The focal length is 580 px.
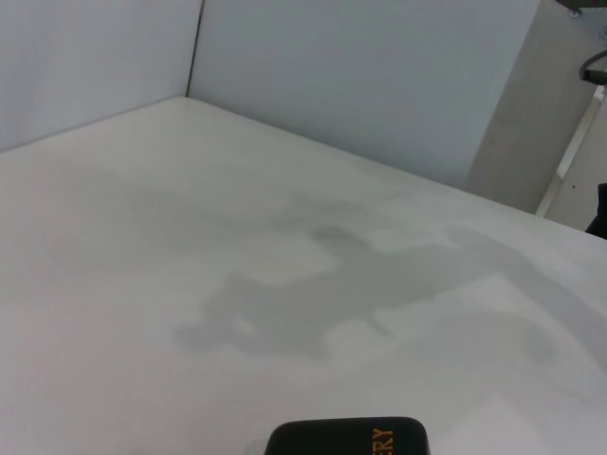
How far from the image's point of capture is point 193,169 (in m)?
0.55

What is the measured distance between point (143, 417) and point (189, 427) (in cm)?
2.2

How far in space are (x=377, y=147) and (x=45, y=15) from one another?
426 millimetres

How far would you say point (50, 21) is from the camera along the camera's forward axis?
47.1 cm

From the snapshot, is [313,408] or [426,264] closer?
[313,408]

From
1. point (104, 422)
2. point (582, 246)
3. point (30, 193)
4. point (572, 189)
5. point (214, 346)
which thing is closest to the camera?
point (104, 422)

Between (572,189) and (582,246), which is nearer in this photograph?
(582,246)

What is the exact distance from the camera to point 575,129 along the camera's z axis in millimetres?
1643

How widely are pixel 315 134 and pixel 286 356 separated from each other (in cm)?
46.7

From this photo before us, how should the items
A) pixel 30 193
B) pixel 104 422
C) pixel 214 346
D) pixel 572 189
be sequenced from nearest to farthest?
pixel 104 422 → pixel 214 346 → pixel 30 193 → pixel 572 189

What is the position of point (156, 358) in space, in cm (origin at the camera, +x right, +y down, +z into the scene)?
(-7.5, 6.9, 31.2)

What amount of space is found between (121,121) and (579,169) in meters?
1.46

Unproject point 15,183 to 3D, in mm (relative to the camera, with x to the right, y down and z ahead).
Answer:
(-209, -35, 433)

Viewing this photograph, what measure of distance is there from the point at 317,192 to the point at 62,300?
12.10 inches

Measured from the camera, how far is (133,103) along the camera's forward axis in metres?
0.65

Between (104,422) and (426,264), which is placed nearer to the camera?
(104,422)

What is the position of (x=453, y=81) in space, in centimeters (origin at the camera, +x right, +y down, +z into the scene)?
(19.0, -18.1, 70.7)

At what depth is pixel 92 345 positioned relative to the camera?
1.010ft

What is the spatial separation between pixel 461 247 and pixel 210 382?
334 mm

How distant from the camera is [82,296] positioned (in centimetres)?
34.0

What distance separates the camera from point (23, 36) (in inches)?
17.62

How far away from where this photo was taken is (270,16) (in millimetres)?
709

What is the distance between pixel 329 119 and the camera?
752 mm
